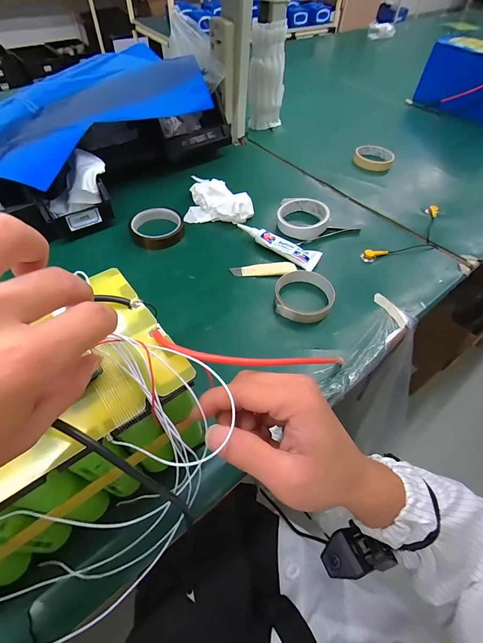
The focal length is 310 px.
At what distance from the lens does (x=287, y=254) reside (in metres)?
0.492

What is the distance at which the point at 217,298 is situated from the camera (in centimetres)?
45.2

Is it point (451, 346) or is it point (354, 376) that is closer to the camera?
point (354, 376)

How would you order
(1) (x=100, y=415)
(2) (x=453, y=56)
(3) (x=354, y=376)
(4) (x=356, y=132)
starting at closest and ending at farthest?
(1) (x=100, y=415), (3) (x=354, y=376), (2) (x=453, y=56), (4) (x=356, y=132)

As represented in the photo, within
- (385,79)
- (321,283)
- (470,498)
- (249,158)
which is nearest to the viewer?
(470,498)

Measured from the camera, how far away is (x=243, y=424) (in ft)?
0.785

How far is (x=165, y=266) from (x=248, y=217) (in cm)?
17.3

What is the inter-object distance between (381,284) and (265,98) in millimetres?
541

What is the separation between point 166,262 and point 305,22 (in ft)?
6.534

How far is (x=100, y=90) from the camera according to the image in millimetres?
588

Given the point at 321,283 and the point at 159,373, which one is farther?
the point at 321,283

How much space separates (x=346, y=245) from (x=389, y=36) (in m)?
1.352

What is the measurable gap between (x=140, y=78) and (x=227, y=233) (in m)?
0.355

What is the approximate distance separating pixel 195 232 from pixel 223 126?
278mm

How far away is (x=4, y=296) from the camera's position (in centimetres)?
11.7

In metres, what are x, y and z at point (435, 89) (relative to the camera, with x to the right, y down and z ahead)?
(0.509, -0.611, 0.814)

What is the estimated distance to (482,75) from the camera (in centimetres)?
70.4

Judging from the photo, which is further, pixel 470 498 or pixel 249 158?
pixel 249 158

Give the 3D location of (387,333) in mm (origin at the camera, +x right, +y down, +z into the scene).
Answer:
(196, 16, 416)

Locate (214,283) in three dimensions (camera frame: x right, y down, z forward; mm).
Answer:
(-40, -57, 468)

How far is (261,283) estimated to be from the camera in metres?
0.473

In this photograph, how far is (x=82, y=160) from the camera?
515 mm

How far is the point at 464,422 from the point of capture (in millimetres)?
1473
